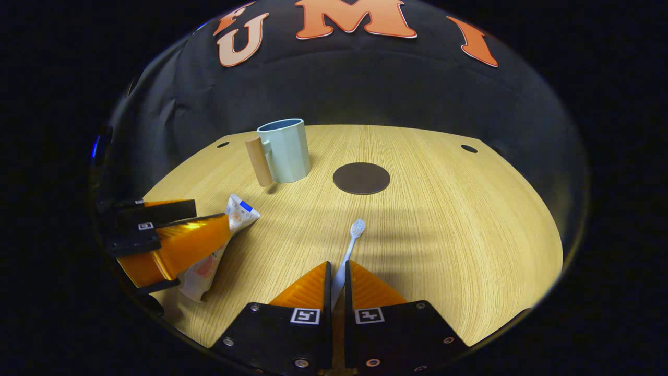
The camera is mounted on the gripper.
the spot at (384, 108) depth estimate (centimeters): 44
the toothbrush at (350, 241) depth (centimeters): 17
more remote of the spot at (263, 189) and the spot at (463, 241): spot at (263, 189)
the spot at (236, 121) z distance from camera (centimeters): 53
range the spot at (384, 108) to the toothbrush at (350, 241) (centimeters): 46
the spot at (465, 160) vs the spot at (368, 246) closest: spot at (368, 246)
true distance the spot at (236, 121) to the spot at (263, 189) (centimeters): 51
